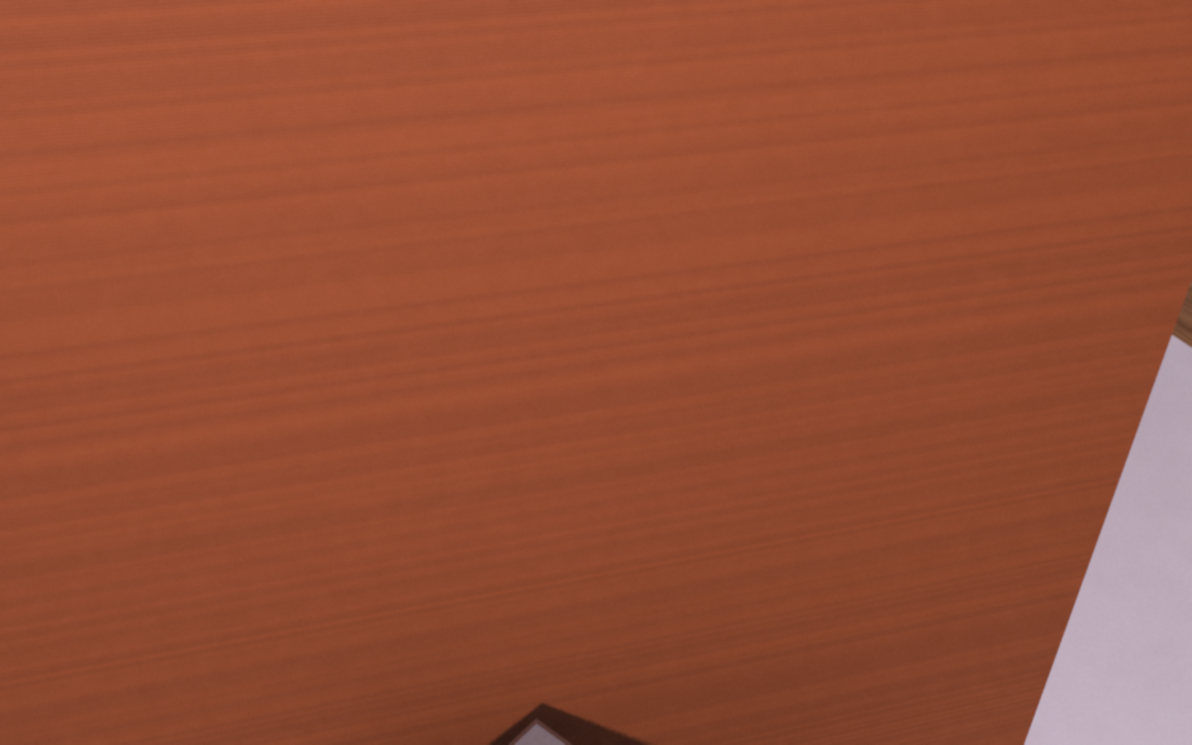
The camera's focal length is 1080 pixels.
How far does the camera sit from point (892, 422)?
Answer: 146 mm.
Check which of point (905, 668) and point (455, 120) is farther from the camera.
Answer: Point (905, 668).
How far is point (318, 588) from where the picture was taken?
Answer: 137 mm.
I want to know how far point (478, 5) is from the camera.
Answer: 102 mm.
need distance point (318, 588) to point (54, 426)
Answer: 38 mm.
